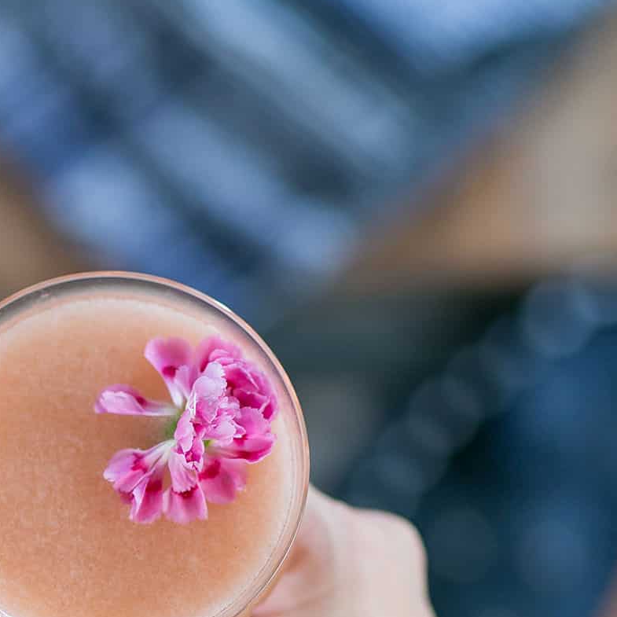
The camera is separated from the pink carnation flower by 40.1 cm.
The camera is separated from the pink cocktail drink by 43.2 cm.
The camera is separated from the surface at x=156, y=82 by 63.7 cm.
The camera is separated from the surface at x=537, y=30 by 63.4 cm.
